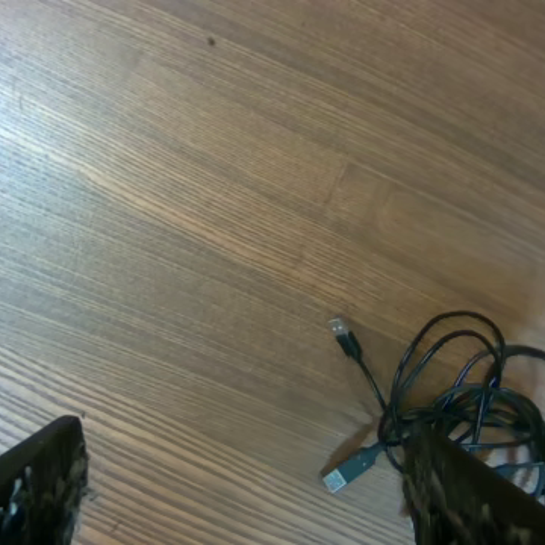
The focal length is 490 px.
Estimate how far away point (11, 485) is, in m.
0.067
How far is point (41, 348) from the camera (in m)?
0.331
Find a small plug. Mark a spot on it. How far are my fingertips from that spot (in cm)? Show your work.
Where the fingertips would meet: at (247, 447), depth ≈ 9.5 cm
Small plug: at (347, 471), depth ≈ 35.6 cm
Forward = object depth - fingertip depth = 35.6 - 9.5 = 26.1 cm
Right of the fingertips ≈ 7.0 cm
Down from the fingertips ≈ 11.0 cm
Straight-line distance = sqrt(forward^2 + right^2 + down^2) = sqrt(26.1^2 + 7.0^2 + 11.0^2) = 29.2 cm
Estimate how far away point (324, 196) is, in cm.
35.6
